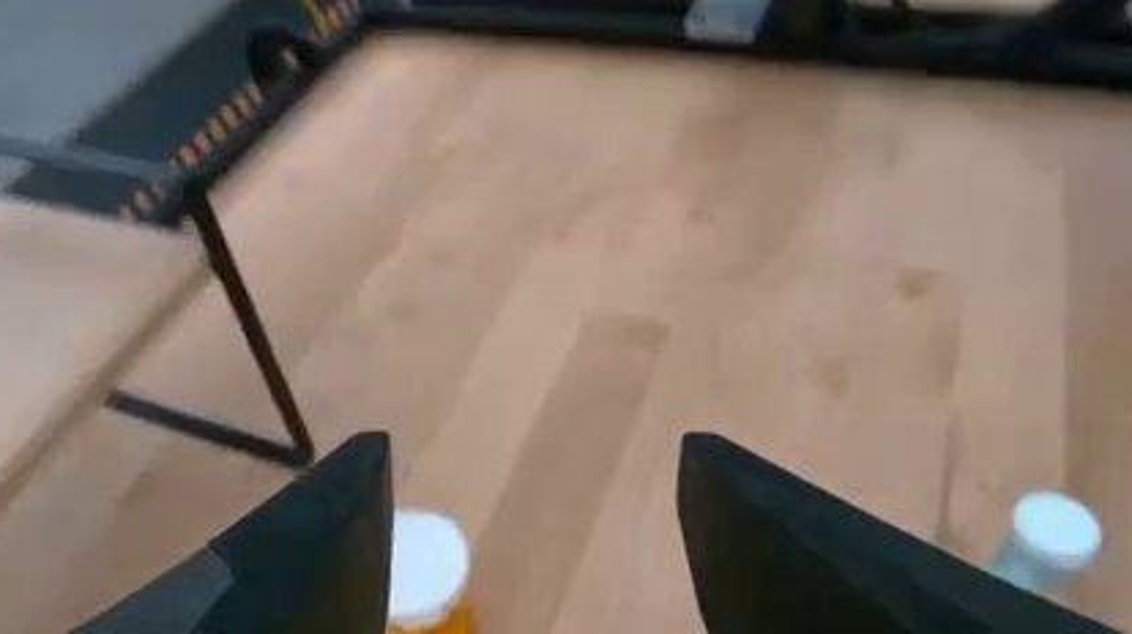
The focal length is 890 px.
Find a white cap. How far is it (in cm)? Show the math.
Location: (430, 547)
Edges: (426, 628), (432, 516)
Apparent span = √((432 - 426)² + (628 - 516)²) = 112 px
Physical span ≈ 4.2 cm
Depth = focal length · physical span / apparent span = 890 · 4.2 / 112 = 33.4 cm
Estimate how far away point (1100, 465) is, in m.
0.39
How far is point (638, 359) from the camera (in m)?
0.47
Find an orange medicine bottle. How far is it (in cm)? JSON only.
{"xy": [436, 632], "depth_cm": 34.1}
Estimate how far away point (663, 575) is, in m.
0.38
